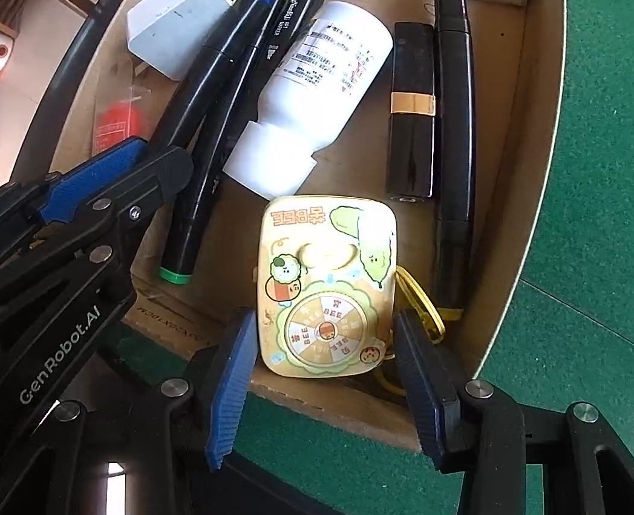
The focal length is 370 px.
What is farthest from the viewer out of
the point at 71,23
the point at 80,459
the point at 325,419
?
the point at 71,23

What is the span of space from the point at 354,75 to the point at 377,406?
11.4 centimetres

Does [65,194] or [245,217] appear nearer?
[65,194]

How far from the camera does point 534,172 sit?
10.2cm

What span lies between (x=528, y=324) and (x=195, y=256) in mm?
140

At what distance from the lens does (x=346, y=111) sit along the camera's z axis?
0.405 ft

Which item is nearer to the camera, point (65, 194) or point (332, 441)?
point (65, 194)

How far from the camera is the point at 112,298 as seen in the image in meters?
0.09

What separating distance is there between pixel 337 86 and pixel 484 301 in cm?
8.6

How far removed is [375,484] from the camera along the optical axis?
14.2cm

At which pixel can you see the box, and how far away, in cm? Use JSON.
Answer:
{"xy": [541, 15], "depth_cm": 10.9}

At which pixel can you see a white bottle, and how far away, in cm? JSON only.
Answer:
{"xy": [322, 75], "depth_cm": 11.3}

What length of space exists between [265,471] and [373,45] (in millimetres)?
185

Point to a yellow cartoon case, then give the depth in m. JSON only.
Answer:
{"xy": [328, 268], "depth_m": 0.114}

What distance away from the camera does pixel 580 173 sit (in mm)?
124

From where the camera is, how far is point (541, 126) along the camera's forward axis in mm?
103

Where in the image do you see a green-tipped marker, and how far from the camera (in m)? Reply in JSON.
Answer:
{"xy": [214, 148], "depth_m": 0.145}

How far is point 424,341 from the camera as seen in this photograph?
0.312 ft

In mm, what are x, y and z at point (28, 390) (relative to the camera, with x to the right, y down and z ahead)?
(-66, 32, 63)

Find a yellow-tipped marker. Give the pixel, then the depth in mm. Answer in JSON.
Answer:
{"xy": [452, 123], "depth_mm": 119}

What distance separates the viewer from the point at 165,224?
0.525ft

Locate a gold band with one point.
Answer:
(409,106)

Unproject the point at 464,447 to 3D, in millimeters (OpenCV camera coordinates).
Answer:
(29, 39, 64)
